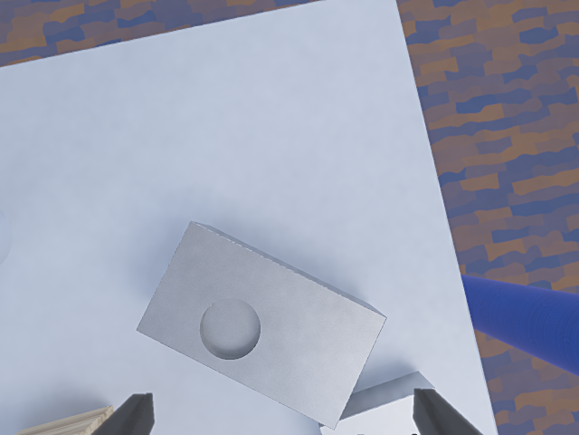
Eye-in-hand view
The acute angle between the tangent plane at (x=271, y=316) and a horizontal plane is 0 deg.
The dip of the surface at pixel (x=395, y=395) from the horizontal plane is 89 deg.
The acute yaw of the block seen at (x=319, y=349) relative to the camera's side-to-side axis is 26 deg.
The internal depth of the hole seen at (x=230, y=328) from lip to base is 1 cm.
